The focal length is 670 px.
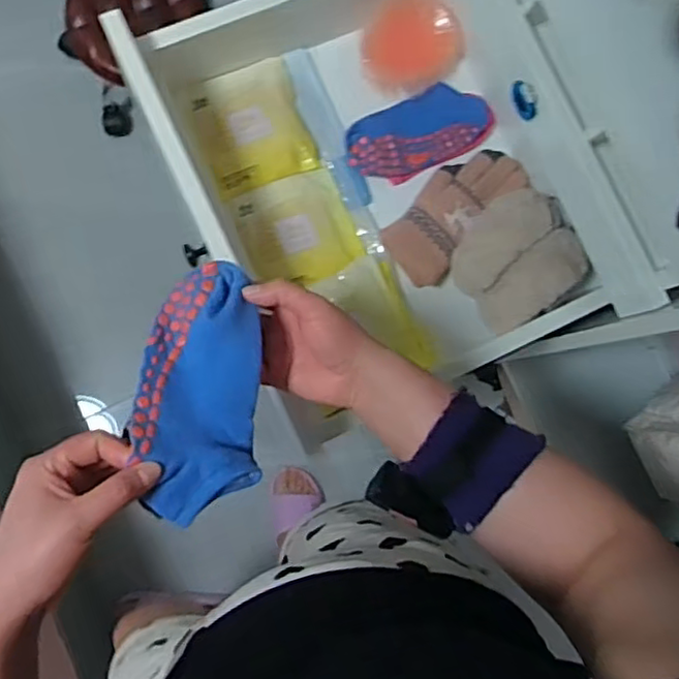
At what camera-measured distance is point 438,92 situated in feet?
2.729

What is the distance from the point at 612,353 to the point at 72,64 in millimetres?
1305

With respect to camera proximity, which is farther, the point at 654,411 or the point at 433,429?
the point at 654,411

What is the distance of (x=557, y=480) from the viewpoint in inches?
18.26

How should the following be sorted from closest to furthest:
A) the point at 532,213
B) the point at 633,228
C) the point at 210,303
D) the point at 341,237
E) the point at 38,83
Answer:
1. the point at 210,303
2. the point at 633,228
3. the point at 532,213
4. the point at 341,237
5. the point at 38,83

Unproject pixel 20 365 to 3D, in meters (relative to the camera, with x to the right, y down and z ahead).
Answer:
(-0.771, 0.062, 1.626)

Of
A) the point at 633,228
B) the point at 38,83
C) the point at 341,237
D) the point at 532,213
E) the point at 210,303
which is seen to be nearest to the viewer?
the point at 210,303

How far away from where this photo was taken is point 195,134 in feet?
2.642

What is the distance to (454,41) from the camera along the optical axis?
84.2cm

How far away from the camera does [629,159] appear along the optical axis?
61.6 centimetres

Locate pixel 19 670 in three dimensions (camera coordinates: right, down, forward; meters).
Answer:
(-0.187, 0.193, 0.393)

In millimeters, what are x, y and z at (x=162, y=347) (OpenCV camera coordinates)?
(-126, 6, 480)

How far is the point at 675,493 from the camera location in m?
0.716

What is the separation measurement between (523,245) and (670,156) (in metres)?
0.181

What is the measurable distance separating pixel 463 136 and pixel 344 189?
0.530 feet

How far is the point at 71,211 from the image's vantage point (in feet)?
5.308

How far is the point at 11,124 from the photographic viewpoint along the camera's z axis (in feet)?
5.048

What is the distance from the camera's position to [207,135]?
2.635 ft

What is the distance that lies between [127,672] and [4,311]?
3.664 ft

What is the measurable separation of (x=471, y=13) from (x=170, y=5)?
854 millimetres

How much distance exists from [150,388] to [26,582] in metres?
0.138

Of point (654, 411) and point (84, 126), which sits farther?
point (84, 126)

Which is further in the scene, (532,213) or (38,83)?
(38,83)
